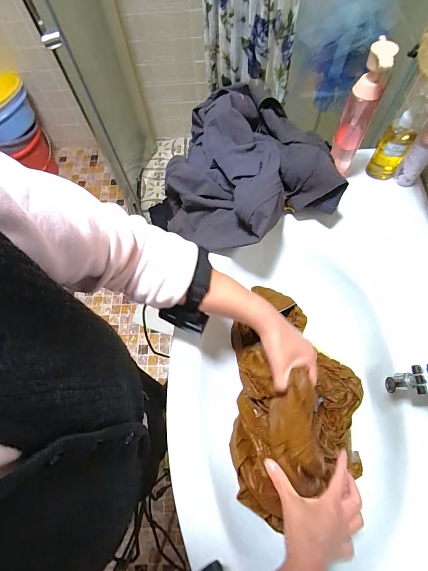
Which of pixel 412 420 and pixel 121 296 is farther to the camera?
pixel 121 296

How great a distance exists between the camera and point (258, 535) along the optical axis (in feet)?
1.537

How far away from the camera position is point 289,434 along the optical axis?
0.396 metres

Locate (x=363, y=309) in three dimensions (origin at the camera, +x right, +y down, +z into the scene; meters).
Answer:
(0.305, 0.048, 0.613)

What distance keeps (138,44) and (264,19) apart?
139.6 cm

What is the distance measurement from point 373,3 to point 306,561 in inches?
34.99

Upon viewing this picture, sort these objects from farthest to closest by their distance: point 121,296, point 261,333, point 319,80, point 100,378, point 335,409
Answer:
1. point 121,296
2. point 319,80
3. point 335,409
4. point 261,333
5. point 100,378

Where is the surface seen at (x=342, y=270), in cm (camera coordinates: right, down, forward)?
(26.7, -3.1, 62.4)

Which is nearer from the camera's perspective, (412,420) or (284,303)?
(412,420)

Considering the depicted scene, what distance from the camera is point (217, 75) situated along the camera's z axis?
2.122 feet

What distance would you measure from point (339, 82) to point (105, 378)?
814 millimetres

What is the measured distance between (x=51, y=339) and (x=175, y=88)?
6.588ft

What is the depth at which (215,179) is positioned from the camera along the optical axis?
0.615 m

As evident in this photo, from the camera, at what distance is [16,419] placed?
7.75 inches

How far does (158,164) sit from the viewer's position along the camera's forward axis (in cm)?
191.9

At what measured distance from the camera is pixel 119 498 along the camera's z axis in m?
0.321

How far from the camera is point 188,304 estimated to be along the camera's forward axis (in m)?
0.415

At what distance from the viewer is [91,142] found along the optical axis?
207.2 centimetres

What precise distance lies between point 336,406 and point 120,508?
429 mm

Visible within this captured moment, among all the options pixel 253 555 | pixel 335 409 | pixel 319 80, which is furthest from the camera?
pixel 319 80

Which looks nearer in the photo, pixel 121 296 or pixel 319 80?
pixel 319 80

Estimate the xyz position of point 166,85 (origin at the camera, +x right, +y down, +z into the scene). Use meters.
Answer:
(-0.282, -1.192, 1.792)

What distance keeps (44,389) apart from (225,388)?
1.218ft
